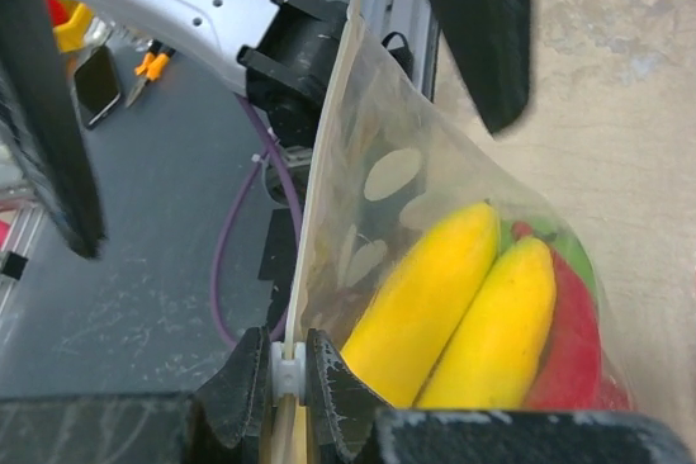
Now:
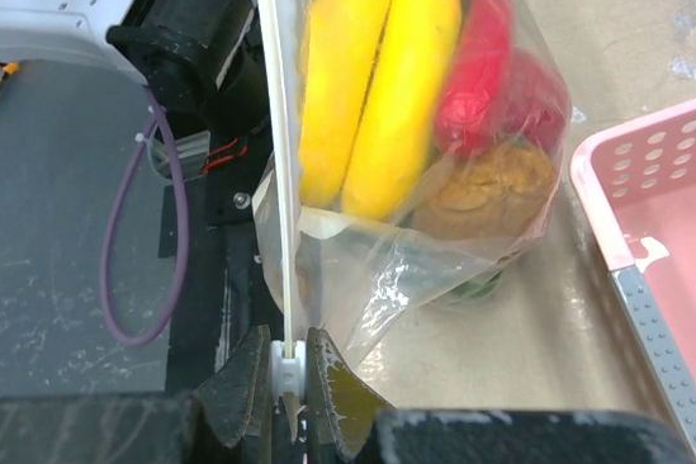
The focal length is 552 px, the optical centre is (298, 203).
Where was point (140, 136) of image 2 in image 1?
[256, 156]
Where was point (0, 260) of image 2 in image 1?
[122, 255]
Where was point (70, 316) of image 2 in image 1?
[173, 319]
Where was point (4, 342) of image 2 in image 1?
[115, 332]
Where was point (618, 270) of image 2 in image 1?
out of view
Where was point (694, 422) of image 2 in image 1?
on the gripper
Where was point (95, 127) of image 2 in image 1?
[218, 141]
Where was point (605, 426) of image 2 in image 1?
on the gripper
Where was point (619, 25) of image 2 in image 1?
out of view
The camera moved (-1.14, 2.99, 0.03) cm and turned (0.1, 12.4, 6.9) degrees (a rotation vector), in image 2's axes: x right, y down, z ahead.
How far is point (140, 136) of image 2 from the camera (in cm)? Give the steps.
Match in image 1: (256, 156)
Lens distortion: small
With the camera's turn undone = (256, 156) rotated by (-0.1, -12.4, -6.9) degrees = (127, 168)
Shift in y = 168 - 136 = 32 px
Pixels from centre = 168 - 203 = -35 px
Depth = (focal length · move down - pixels from centre · move ahead) / shift = (552 · 2.99 - (-35) · 0.03) / 32 = (1650.48 - (-1.05)) / 32 = 1651.53 / 32 = 51.6 cm
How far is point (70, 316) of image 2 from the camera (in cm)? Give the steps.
Match in image 1: (173, 319)
Lens distortion: small
With the camera's turn undone = (173, 319) rotated by (-0.1, -12.4, -6.9) degrees = (56, 351)
Shift in y = 351 - 316 = 35 px
Pixels from centre = 351 - 203 = 148 px
Depth = (focal length · move down - pixels from centre · move ahead) / shift = (552 · 2.99 - 148 · 0.03) / 35 = (1650.48 - 4.44) / 35 = 1646.04 / 35 = 47.0 cm
